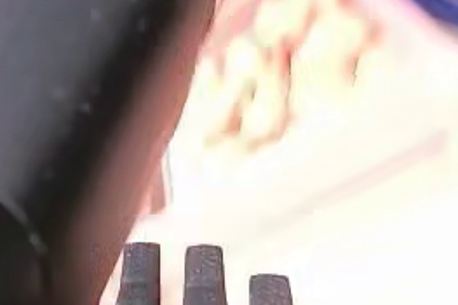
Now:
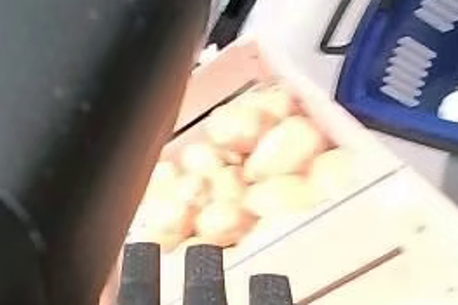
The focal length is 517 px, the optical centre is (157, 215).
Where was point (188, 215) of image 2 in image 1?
[232, 115]
